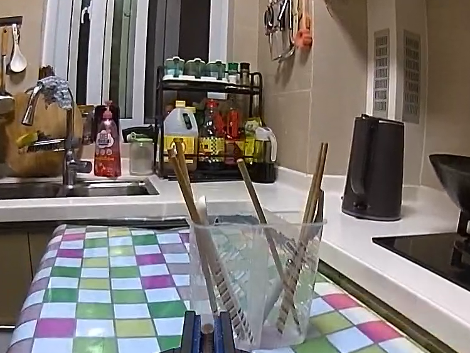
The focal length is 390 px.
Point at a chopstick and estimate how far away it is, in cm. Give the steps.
Position in the image: (320, 161)
Edge pixels: (280, 331), (327, 143)
Size in pixels = sqrt((327 - 280)^2 + (331 - 143)^2) = 194 px
True size: about 22.7 cm
Depth = focal length * true size / size in pixels = 390 * 22.7 / 194 = 45.6 cm
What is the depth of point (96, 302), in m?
0.530
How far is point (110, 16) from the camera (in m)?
1.432
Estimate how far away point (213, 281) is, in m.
0.409
